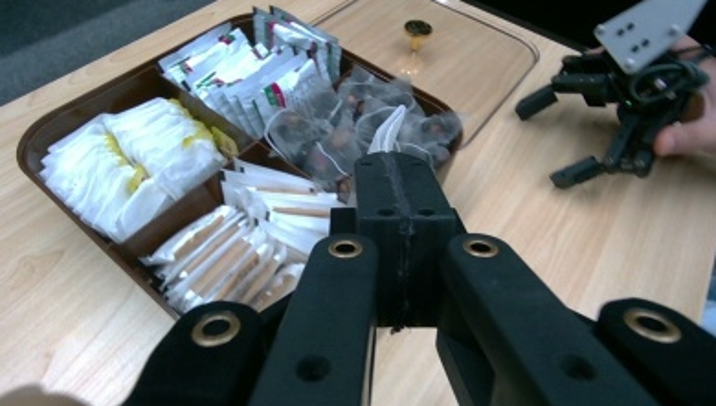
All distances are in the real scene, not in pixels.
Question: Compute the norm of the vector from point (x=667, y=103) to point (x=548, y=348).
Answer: ~35.6 centimeters

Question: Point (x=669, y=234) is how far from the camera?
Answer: ~35.1 centimeters

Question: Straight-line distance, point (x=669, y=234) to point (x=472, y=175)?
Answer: ~17.9 centimeters

